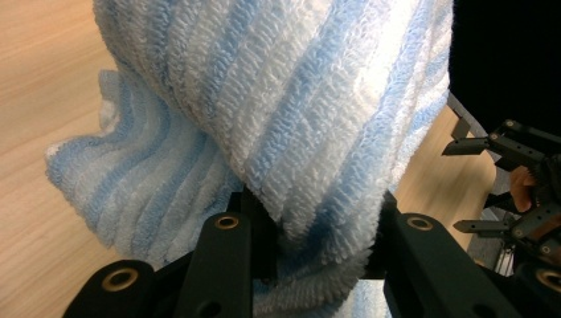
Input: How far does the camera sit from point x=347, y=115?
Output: Close to 6.7 cm.
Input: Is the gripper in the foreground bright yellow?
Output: No, the gripper in the foreground is black.
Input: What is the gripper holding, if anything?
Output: It is holding a blue and white striped towel between its jaws.
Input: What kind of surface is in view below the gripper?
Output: A light wood-grain tabletop.
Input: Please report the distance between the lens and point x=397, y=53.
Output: I'd estimate 7.0 cm.
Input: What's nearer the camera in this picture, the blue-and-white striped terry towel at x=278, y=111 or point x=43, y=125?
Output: The blue-and-white striped terry towel at x=278, y=111 is nearer.
